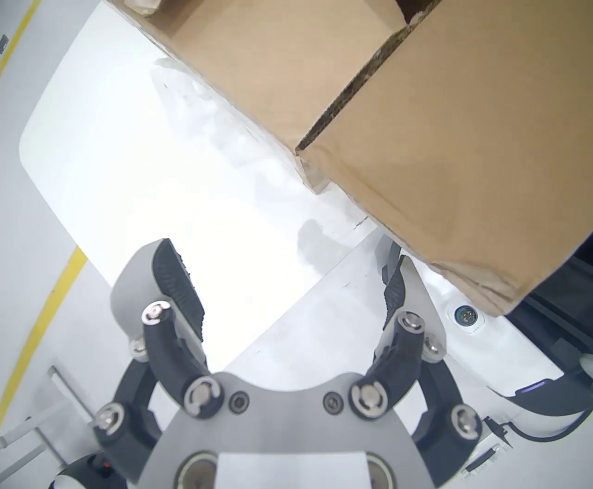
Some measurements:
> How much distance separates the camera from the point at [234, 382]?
Roughly 6 cm.
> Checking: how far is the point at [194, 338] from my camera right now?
Depth: 9 cm.
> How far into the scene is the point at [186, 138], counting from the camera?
Approximately 31 cm.
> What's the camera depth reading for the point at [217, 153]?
Depth: 31 cm.
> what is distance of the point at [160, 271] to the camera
I'd say 9 cm.
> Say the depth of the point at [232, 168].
Depth: 31 cm.
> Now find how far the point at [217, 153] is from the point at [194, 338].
Roughly 29 cm in a straight line.
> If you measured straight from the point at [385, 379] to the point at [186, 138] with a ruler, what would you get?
About 36 cm apart.
